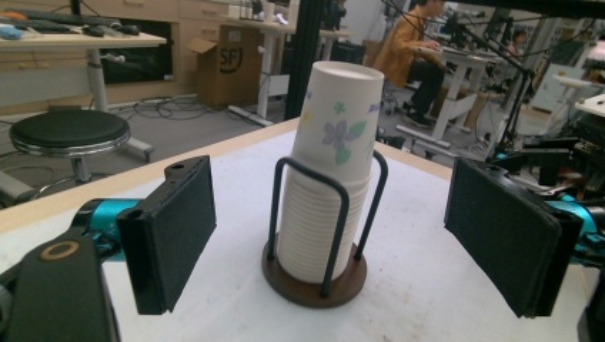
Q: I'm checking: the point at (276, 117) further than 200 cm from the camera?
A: Yes
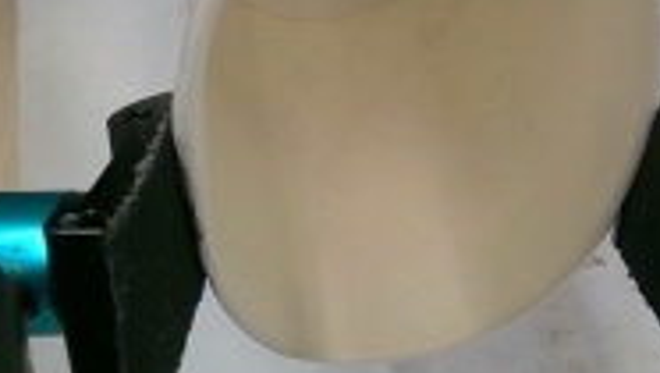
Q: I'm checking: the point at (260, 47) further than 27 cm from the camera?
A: No
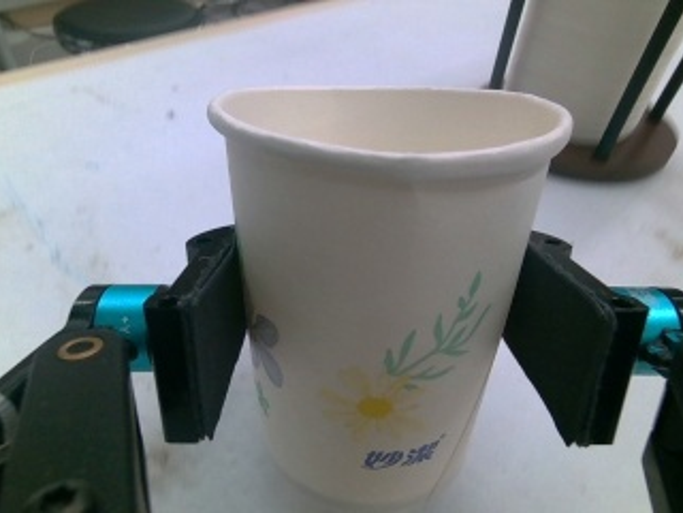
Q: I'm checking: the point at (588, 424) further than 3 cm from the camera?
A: Yes
